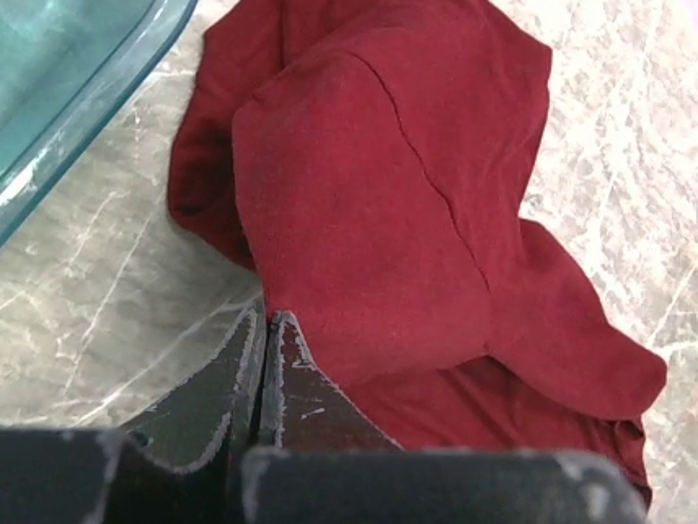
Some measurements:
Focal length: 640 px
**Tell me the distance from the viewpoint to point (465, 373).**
Depth: 423 mm.

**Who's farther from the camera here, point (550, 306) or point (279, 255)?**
The farther one is point (550, 306).

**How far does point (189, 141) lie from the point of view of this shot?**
That's 316 mm.

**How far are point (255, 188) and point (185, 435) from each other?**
Estimated: 192 mm.

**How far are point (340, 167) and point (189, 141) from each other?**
Approximately 89 mm.

